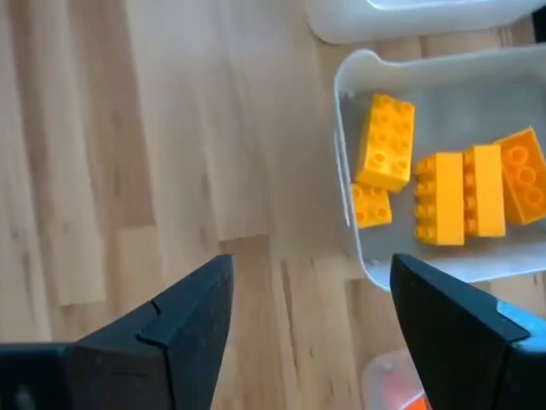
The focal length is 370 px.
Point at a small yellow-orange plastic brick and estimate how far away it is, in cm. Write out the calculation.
Position in the image: (386, 140)
Opposite edges: (381, 187), (394, 99)
Span in the image = sqrt((394 - 381)^2 + (187 - 99)^2) = 89 px
Actual span ≈ 6.5 cm
Distance = focal length * actual span / span in the image = 370 * 6.5 / 89 = 27.0 cm
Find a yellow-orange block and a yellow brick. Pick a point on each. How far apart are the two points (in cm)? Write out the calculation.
Yellow-orange block: at (532, 203), depth ≈ 26.9 cm
Yellow brick: at (371, 199), depth ≈ 26.2 cm
Gap across the image ≈ 12.2 cm
Depth gap = 26.9 - 26.2 = 0.7 cm
Total distance = sqrt(gap across the image^2 + depth gap^2) = sqrt(12.2^2 + 0.7^2) = 12.2 cm
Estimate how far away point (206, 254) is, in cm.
27.9
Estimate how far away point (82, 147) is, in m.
0.274
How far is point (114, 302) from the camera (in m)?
0.273
